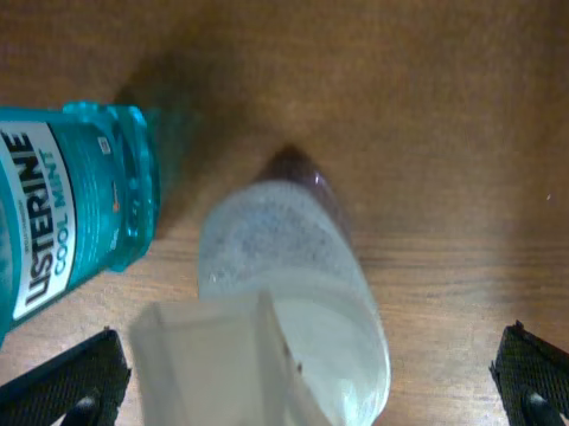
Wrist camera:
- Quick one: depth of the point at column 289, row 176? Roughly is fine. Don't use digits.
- Twenty centimetres
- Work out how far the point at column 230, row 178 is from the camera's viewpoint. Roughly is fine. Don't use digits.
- Twenty centimetres
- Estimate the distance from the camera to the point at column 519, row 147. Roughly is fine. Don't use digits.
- Eighteen centimetres
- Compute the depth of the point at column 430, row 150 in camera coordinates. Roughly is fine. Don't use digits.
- Nineteen centimetres
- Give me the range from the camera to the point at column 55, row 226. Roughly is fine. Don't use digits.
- Twelve centimetres
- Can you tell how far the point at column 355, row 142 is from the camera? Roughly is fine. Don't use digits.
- Nineteen centimetres
